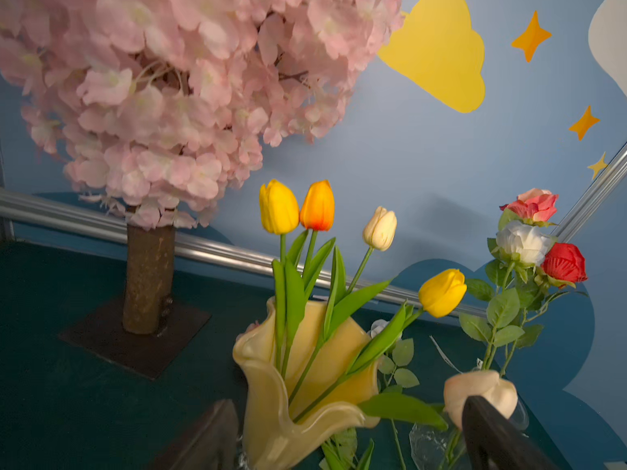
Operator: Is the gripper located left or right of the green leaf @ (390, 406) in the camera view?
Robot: Left
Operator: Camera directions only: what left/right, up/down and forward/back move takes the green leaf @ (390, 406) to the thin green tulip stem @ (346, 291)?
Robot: 3.7 cm left; 7.2 cm up; 8.5 cm forward
